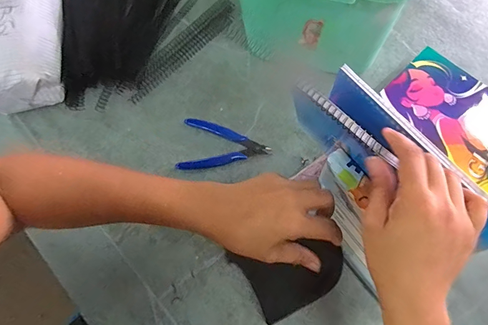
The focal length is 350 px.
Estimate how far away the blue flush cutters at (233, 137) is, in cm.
47.7
